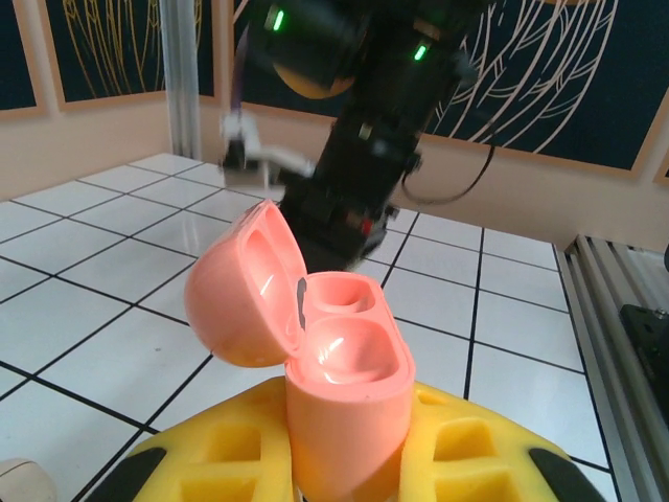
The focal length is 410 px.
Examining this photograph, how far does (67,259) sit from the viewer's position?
0.434 metres

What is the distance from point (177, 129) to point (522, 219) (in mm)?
651

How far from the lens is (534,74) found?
586 millimetres

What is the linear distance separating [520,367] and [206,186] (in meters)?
0.517

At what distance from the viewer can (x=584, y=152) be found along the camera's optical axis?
60.2 cm

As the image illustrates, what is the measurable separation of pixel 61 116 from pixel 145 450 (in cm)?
66.9

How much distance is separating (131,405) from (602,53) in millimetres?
679

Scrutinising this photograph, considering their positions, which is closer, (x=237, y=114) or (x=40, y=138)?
(x=237, y=114)

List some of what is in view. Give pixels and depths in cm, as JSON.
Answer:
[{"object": "charging case", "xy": [340, 361], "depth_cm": 7.4}]

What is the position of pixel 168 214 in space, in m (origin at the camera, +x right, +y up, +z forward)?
(-0.220, 0.052, 0.554)

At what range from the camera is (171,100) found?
773 millimetres

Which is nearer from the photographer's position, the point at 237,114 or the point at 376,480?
the point at 376,480

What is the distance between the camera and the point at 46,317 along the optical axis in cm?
35.3

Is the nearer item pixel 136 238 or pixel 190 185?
pixel 136 238

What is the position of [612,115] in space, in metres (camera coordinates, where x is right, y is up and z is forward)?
(0.391, 0.193, 0.573)

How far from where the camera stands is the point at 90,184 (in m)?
0.617

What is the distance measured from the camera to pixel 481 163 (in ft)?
2.160

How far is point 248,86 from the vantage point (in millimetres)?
745
